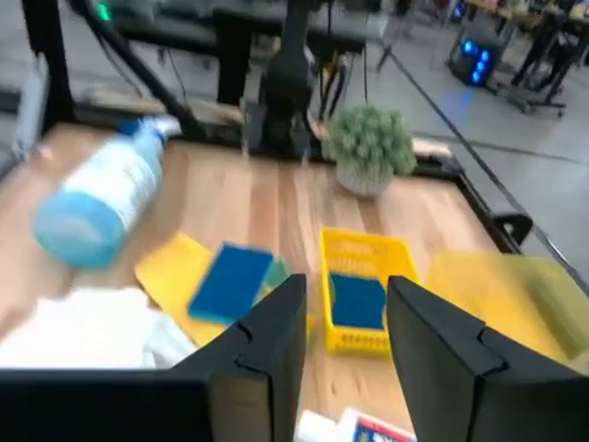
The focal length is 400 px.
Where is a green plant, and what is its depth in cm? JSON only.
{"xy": [366, 143], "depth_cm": 59.8}
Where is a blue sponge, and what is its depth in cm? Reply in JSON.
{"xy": [230, 289], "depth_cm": 43.2}
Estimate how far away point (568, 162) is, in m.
3.483
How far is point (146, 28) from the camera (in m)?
0.978
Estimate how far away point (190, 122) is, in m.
0.680
